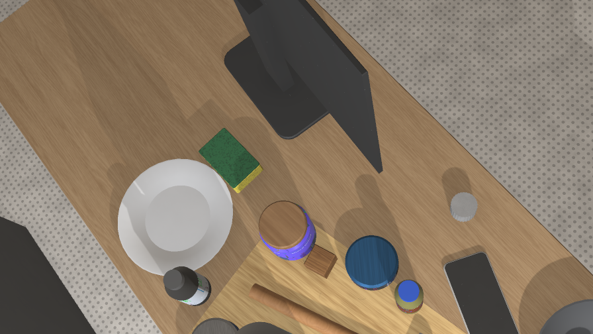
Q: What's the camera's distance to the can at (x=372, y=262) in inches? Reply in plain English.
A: Roughly 42.8 inches from the viewpoint.
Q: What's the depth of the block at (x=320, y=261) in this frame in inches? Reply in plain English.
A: Somewhere near 43.2 inches.
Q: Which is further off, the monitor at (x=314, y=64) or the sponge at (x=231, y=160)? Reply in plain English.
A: The sponge is further.
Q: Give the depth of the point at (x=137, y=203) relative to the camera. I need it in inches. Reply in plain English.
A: Roughly 47.8 inches.
